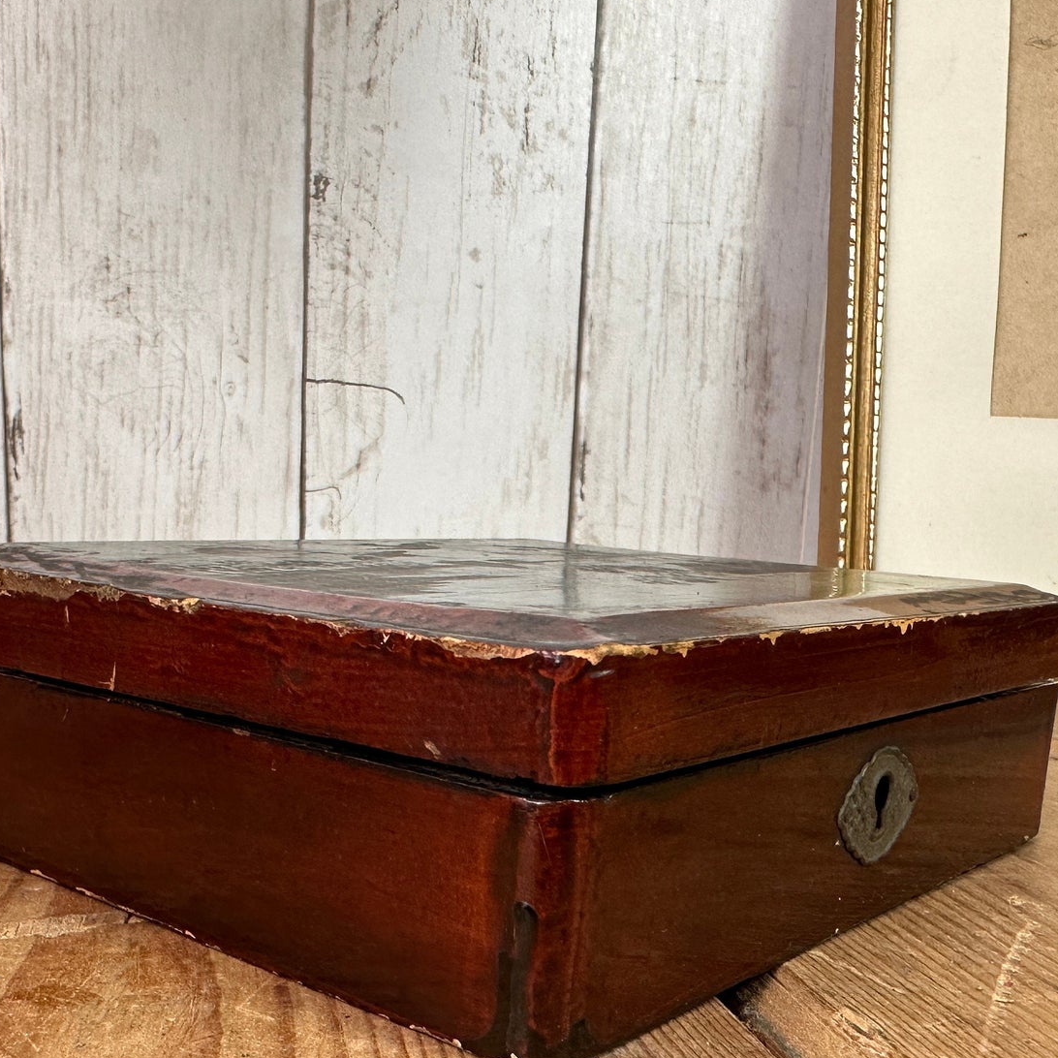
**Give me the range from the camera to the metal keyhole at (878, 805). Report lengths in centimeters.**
50.1 cm

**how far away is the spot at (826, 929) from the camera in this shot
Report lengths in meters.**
0.493 m

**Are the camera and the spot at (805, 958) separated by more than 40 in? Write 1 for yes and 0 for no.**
0

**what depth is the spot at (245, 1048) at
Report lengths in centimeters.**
42.2 cm

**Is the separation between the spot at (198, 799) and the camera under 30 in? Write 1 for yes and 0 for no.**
1

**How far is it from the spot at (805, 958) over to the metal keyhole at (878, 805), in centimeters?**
4.5 cm

